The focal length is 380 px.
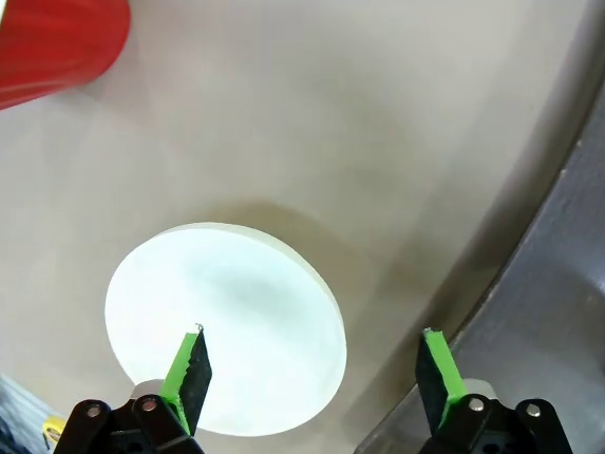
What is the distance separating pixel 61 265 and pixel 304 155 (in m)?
0.17

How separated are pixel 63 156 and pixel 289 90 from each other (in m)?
0.14

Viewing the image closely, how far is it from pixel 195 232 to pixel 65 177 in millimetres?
116

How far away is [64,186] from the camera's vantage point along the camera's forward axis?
19.6cm

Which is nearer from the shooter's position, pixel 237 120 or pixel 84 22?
pixel 84 22

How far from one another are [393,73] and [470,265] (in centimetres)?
10.6

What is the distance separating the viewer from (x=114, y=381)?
0.24 metres

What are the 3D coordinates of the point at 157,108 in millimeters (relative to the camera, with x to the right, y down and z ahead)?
(-73, -60, 179)

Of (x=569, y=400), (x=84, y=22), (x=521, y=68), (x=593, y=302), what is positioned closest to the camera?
(x=84, y=22)

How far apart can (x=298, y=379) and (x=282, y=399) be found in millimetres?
15

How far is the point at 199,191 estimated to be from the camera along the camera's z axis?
0.624 feet

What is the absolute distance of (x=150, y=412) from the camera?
0.285ft

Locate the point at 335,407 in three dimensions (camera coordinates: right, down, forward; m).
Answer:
(0.021, 0.115, 0.227)

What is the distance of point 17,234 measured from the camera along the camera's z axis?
21.0cm

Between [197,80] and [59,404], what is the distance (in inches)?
11.41

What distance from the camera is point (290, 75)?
0.17 m

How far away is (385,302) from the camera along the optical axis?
201 mm

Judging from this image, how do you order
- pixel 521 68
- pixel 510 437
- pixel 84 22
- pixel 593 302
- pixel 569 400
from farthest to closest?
pixel 569 400, pixel 593 302, pixel 521 68, pixel 84 22, pixel 510 437

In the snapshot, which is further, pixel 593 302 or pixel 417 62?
pixel 593 302

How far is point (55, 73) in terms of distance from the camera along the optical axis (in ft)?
0.40

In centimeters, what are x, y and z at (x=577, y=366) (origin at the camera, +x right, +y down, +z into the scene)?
(18.5, 9.4, 20.0)

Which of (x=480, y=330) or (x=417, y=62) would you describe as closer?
(x=417, y=62)

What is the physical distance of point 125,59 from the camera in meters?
0.17
